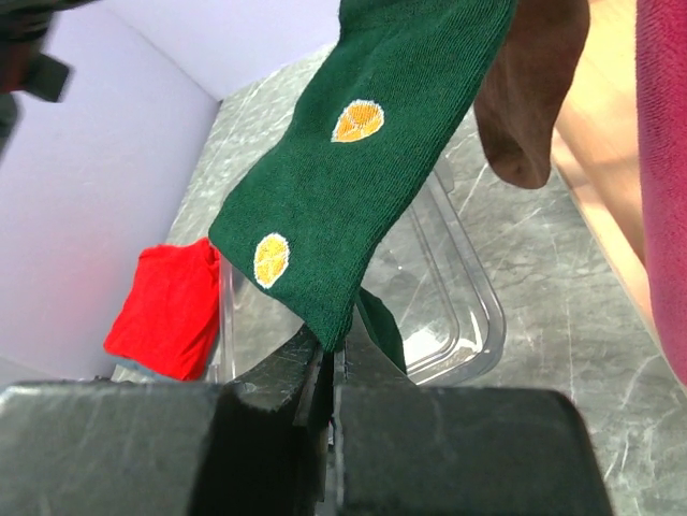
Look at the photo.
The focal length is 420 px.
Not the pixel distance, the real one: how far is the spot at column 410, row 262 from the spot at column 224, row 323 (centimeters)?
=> 24.0 centimeters
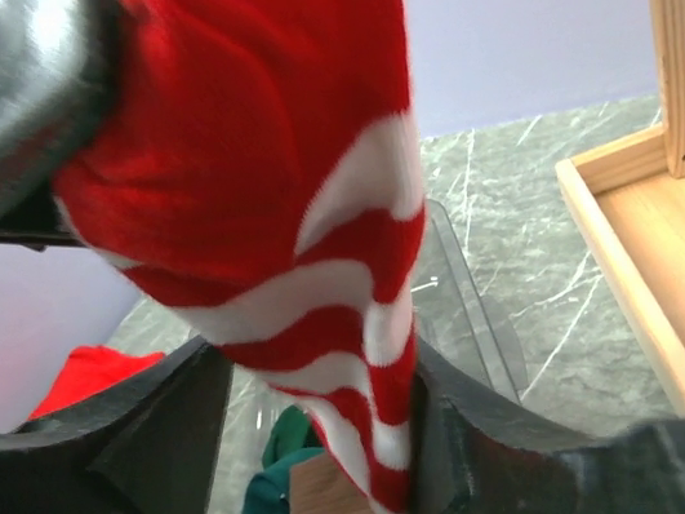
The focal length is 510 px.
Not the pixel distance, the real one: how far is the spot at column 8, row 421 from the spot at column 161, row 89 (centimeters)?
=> 87.5 centimeters
